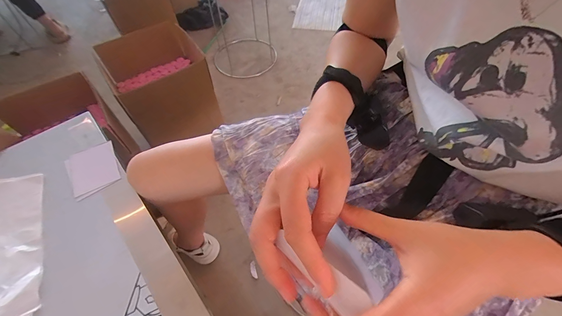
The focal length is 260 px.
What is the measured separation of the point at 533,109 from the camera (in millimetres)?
178

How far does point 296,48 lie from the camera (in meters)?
1.625

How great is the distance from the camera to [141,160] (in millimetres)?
449

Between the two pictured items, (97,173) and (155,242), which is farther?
(97,173)

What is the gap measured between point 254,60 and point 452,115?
144.4 centimetres

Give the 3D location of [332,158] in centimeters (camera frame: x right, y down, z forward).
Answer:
(4.1, 0.1, 20.4)

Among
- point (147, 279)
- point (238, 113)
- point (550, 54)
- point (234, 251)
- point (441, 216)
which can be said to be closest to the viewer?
point (550, 54)

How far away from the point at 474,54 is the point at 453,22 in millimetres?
29

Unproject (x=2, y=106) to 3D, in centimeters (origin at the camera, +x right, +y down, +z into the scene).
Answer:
(-87.3, -16.0, 80.0)

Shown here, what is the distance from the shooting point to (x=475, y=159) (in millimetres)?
259

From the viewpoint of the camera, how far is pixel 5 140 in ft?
2.724

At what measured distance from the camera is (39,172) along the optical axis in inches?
19.50

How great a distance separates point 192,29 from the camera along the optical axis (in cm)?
167.3

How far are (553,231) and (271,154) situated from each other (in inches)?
12.02

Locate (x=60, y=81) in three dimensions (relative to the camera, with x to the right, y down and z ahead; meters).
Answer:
(-0.722, -0.249, 0.836)

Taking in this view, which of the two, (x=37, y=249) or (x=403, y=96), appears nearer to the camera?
(x=403, y=96)

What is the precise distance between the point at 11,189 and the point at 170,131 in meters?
0.650

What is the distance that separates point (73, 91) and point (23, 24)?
144.7 cm

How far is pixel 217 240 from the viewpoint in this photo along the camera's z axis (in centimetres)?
87.2

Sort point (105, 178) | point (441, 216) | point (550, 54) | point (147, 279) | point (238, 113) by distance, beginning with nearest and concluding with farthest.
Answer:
point (550, 54) → point (441, 216) → point (147, 279) → point (105, 178) → point (238, 113)

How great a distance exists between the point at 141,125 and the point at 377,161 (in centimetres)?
90.3

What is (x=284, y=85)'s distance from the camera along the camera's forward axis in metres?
1.371

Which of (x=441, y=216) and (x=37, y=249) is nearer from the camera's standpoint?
(x=441, y=216)
